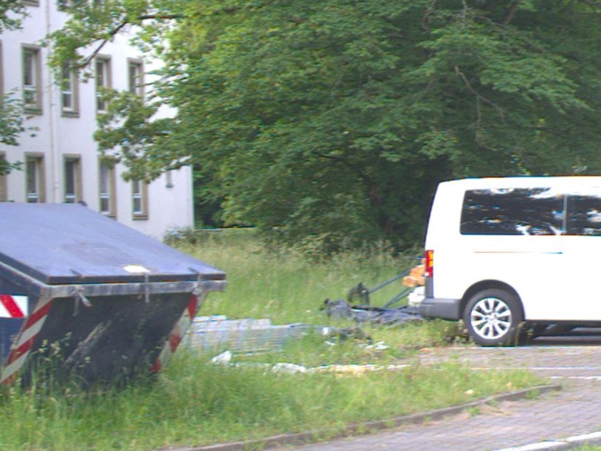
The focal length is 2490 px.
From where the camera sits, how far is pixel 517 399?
19.5 m

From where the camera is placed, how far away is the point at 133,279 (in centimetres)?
1630

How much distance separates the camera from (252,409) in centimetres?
1693

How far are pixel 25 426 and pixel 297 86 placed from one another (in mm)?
33043

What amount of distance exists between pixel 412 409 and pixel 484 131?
2898 centimetres

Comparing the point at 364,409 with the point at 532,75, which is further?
the point at 532,75

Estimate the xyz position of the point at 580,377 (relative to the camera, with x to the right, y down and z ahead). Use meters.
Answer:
(2.59, 1.39, 22.94)

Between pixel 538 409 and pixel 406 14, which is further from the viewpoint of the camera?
pixel 406 14

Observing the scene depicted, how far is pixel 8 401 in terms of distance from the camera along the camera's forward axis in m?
15.6

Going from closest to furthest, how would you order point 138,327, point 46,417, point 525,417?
point 46,417 < point 138,327 < point 525,417

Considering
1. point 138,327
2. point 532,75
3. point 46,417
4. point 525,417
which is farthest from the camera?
point 532,75

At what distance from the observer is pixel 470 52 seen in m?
43.2

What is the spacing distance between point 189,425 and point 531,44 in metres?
30.0

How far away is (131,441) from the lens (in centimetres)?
1592

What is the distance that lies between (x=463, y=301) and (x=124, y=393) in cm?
1287

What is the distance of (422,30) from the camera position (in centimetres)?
4727

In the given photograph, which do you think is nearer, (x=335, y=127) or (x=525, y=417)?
(x=525, y=417)

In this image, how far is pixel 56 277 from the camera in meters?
16.0

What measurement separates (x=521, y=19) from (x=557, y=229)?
1859cm

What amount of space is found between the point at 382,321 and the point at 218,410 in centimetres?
1372

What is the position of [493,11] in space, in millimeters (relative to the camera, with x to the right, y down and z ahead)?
(3569, -3932, 46021)

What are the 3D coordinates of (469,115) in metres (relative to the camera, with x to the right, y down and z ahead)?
(3.08, -1.98, 45.16)

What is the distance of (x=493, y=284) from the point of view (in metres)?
29.2
